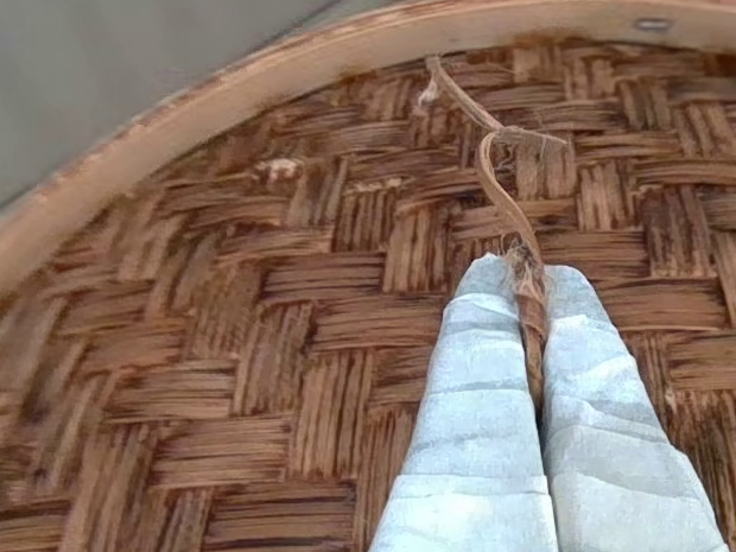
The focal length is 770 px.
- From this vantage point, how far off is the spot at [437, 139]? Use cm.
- roughly 19.3 cm
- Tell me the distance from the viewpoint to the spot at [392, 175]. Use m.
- roughly 0.189 m
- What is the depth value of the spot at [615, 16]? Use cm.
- roughly 20.2 cm
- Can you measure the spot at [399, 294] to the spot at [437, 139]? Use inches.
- roughly 1.9 in
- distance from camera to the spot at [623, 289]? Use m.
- roughly 0.155 m
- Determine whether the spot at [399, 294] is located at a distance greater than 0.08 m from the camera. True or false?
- true
